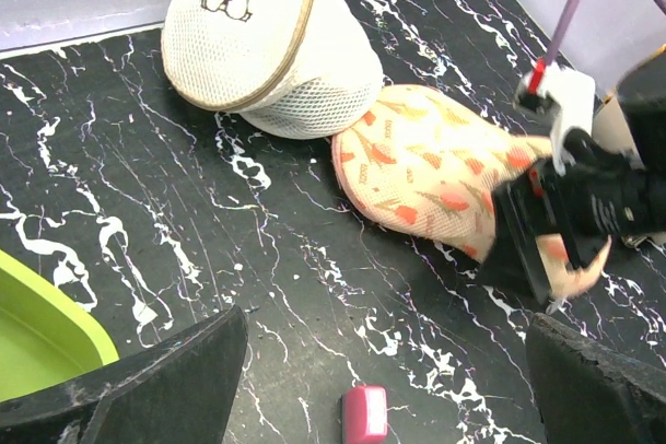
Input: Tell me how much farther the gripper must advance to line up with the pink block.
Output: 6.3 cm.
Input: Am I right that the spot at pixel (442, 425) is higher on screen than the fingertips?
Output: No.
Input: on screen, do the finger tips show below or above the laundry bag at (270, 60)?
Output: Below.
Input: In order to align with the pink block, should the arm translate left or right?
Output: Left.
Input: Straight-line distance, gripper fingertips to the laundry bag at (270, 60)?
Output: 29.6 cm.
